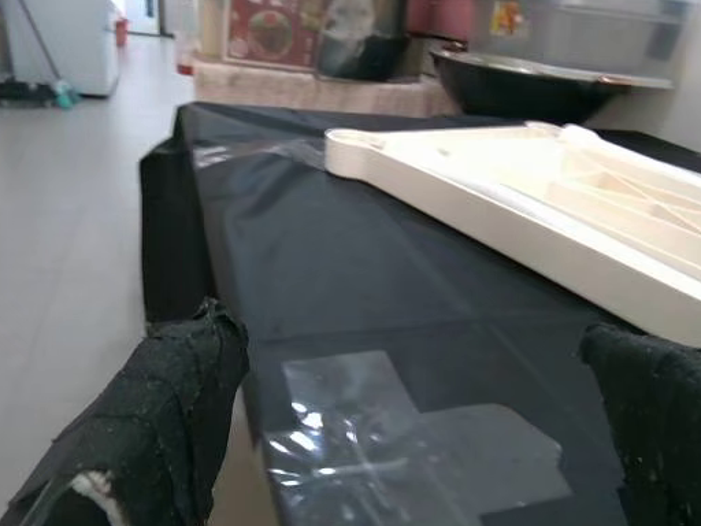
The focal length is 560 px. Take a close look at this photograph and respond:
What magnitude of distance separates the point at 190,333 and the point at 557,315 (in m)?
0.296

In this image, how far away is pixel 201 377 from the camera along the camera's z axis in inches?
3.18

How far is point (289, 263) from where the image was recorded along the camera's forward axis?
1.200 ft

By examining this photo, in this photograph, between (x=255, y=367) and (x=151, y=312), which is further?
(x=151, y=312)

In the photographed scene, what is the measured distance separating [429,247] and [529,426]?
185 millimetres

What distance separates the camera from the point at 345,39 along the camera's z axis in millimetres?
1078

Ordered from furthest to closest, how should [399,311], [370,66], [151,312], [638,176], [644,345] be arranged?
[370,66], [151,312], [638,176], [399,311], [644,345]

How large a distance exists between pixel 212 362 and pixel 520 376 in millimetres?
228

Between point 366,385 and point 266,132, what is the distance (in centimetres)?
44.2

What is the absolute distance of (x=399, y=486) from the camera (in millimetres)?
212

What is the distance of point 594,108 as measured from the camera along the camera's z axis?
89.0 cm

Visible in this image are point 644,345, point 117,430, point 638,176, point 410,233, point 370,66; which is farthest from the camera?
point 370,66

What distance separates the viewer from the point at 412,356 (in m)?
0.288

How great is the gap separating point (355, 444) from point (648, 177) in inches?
18.26

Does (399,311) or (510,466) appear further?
(399,311)

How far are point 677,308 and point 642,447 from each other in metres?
0.266

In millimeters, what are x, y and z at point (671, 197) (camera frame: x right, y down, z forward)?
(303, -62, 508)

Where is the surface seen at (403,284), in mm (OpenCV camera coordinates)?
(34, 14, 357)

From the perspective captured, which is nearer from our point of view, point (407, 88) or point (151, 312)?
point (151, 312)

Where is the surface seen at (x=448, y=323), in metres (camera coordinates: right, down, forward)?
(0.057, 0.035, 0.320)

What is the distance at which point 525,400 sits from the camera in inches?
10.36

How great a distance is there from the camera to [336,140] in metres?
0.521

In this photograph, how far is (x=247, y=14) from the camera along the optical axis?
1.044 meters
